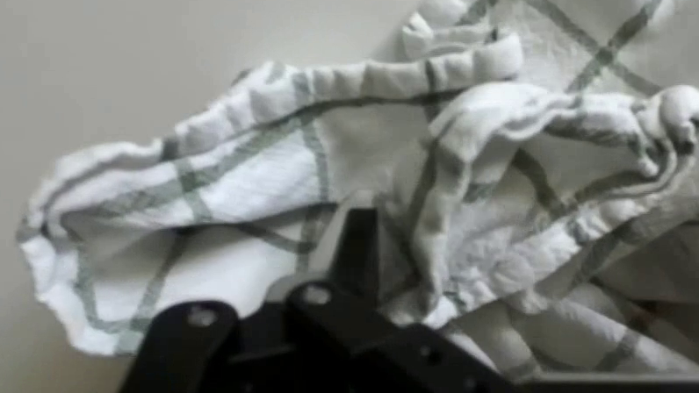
(1) The towel at pixel x=640, y=30 closer than 10 centimetres to the lens?
(a) Yes
(b) No
Solution: (b) No
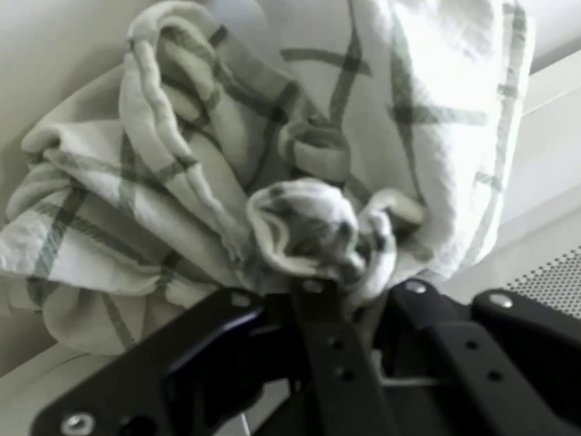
(2) The surface at x=402, y=412 closer than 6 centimetres to the lens?
(a) No
(b) Yes
Solution: (a) No
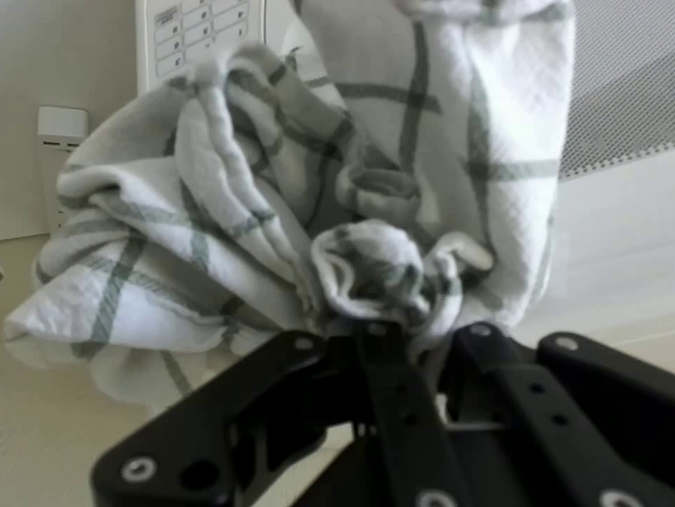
(3) The surface at x=213, y=390 closer than 5 centimetres to the lens?
(a) No
(b) Yes
Solution: (a) No
